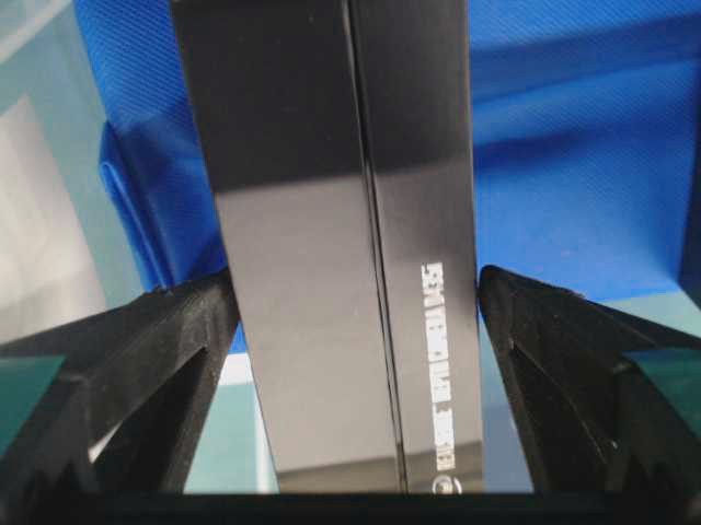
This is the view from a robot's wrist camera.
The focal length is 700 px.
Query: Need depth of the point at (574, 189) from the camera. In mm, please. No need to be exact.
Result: Approximately 242 millimetres.
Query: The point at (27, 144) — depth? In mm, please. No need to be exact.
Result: Approximately 157 millimetres.
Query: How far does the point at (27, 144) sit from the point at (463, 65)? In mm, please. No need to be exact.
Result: Approximately 97 millimetres.
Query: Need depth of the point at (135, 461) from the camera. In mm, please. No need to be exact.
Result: Approximately 121 millimetres.
